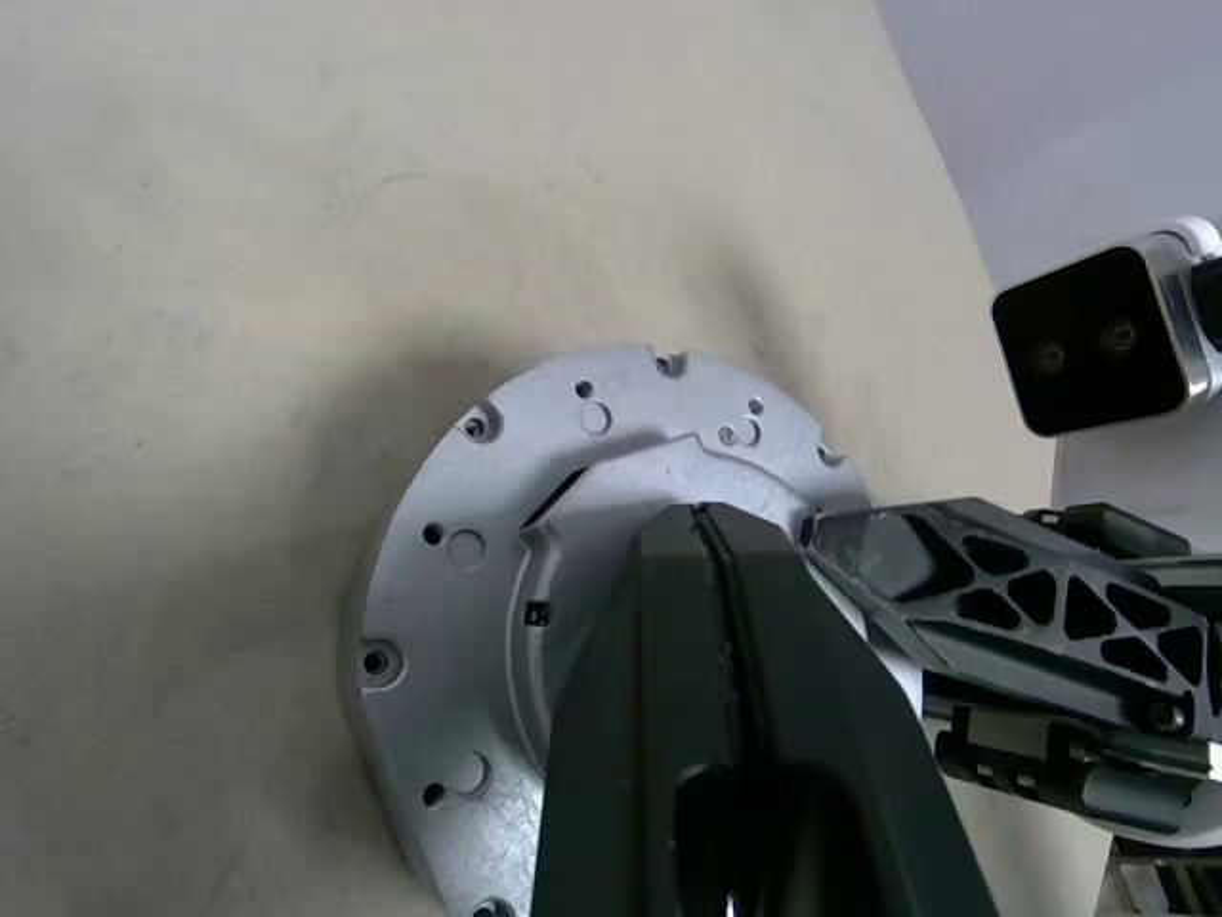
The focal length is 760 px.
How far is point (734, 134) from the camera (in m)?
0.28
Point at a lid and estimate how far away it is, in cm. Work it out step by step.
Location: (575, 449)
Edges: (383, 801), (737, 369)
Span in pixels = sqrt((737 - 383)^2 + (801 - 369)^2) = 559 px
Real span: about 8.9 cm
Distance = focal length * real span / span in pixels = 760 * 8.9 / 559 = 12.1 cm
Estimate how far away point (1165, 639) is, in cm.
11.5
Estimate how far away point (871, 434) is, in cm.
27.8
